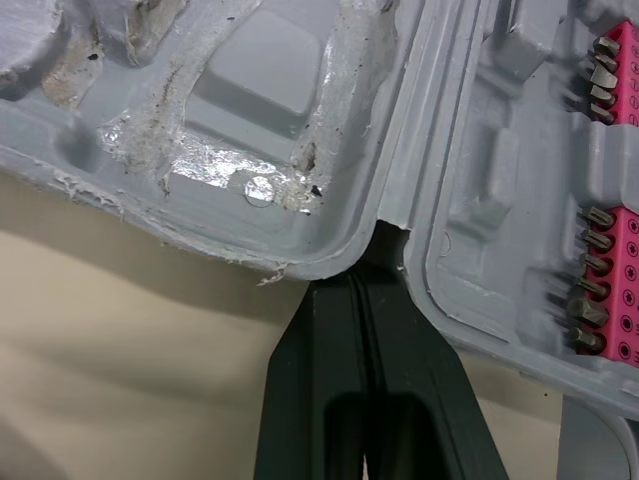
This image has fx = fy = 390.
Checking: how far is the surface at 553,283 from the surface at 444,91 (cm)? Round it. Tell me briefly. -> From the surface at 553,283 to the surface at 444,91 it is 6 centimeters.
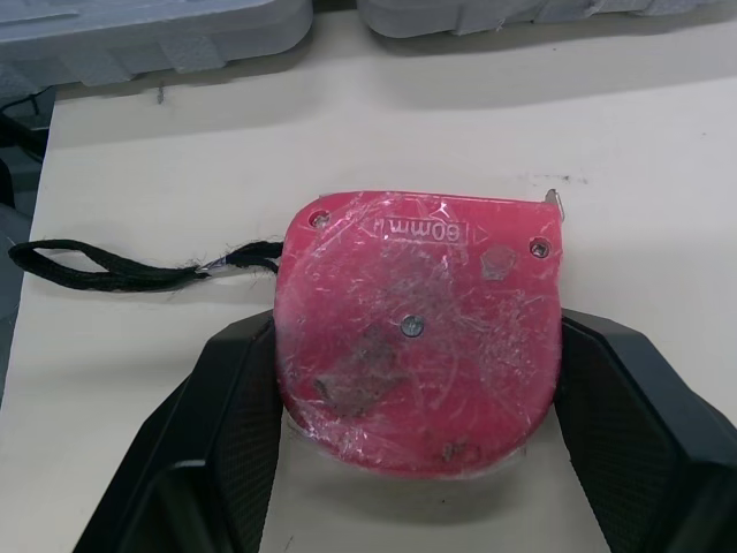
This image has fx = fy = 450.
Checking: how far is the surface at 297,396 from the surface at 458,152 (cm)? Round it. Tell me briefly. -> From the surface at 297,396 to the surface at 458,152 it is 7 centimeters.
